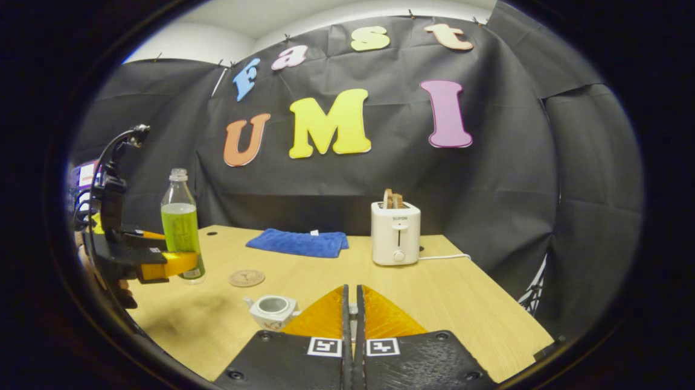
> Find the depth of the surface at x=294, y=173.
86.5 cm
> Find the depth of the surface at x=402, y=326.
7.8 cm
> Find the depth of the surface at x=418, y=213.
47.3 cm
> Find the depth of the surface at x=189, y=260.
20.0 cm
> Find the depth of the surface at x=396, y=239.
47.7 cm
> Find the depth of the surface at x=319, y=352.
5.5 cm
